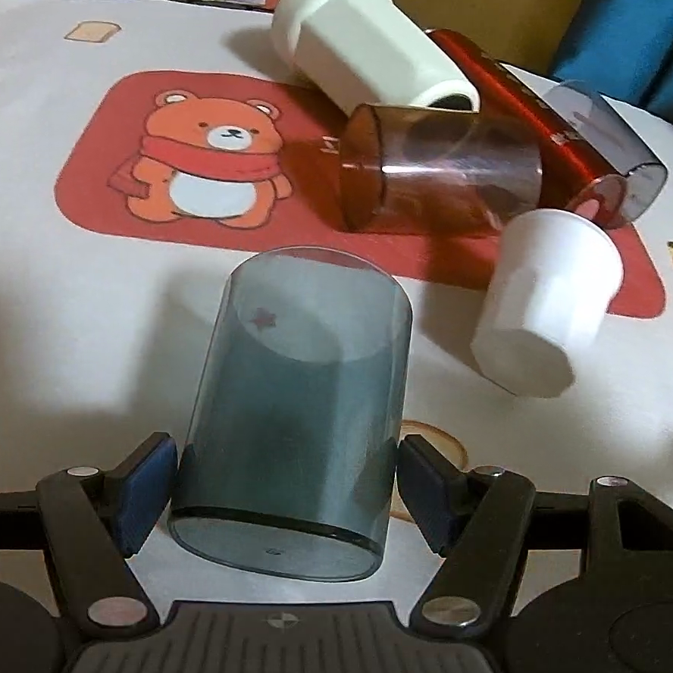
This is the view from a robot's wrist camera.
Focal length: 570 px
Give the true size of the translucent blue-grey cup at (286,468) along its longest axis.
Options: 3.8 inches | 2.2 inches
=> 3.8 inches
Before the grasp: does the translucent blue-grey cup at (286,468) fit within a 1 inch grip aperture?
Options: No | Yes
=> No
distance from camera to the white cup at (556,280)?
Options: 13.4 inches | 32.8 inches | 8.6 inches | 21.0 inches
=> 8.6 inches
